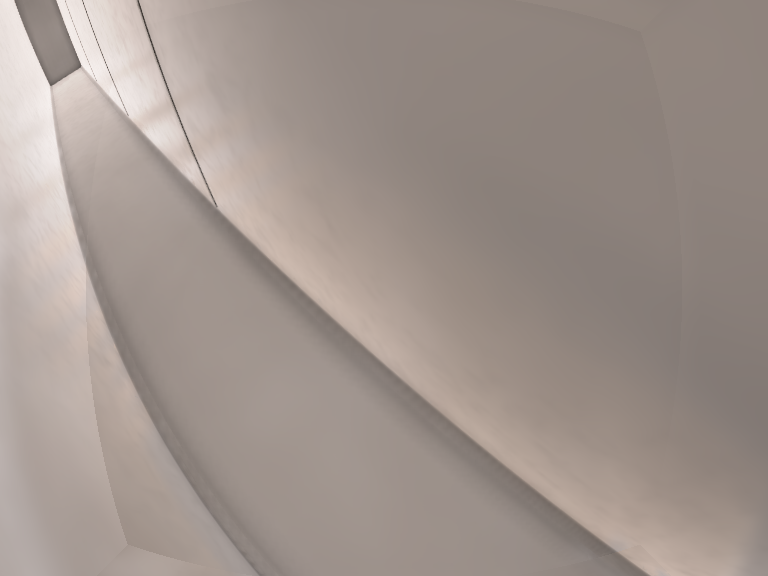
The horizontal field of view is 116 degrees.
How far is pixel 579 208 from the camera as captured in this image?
113 mm

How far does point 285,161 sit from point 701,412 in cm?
28.9

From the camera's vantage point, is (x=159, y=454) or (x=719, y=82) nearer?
(x=719, y=82)

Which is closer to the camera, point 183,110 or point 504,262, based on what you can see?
point 504,262

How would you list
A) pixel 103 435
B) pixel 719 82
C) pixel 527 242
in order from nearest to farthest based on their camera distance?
pixel 719 82 < pixel 527 242 < pixel 103 435

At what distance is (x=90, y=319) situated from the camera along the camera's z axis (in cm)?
37.4

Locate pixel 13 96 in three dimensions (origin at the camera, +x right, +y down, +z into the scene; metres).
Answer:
(-0.795, -0.411, 0.457)

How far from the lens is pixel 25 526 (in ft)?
0.281

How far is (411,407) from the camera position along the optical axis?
37.5cm

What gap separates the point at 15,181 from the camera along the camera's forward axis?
320 millimetres

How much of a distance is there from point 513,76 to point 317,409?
35.5cm

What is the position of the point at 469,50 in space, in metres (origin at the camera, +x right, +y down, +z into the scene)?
(0.028, -0.077, 0.104)

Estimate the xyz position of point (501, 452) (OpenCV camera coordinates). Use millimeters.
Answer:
(105, 147, 307)

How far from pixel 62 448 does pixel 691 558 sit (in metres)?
0.441

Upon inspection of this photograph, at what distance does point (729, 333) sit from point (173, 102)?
1.793 feet

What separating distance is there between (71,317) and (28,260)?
0.080m

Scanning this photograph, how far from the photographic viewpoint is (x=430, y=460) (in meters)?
0.342

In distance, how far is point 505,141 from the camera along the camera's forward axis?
0.119 meters

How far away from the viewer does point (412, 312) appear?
0.262 meters

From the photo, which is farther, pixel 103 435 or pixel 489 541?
pixel 489 541

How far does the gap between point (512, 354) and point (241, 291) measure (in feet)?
1.229

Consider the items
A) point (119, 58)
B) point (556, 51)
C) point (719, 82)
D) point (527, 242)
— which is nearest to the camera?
point (719, 82)

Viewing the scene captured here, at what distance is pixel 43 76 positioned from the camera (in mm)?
1257
